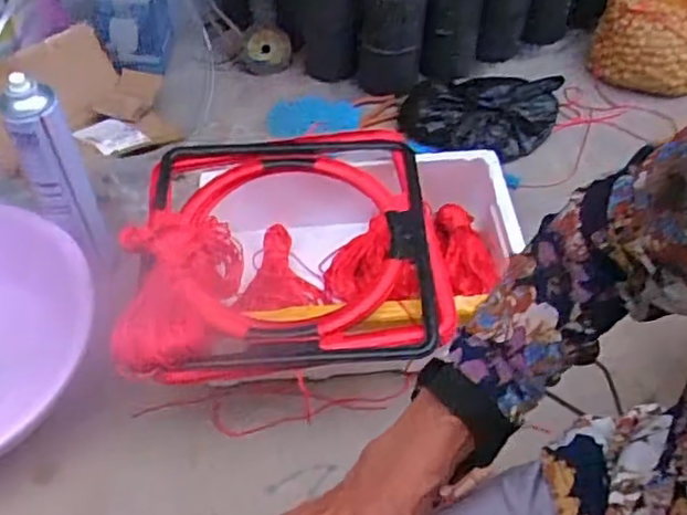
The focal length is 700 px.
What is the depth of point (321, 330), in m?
0.807
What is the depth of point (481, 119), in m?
1.106
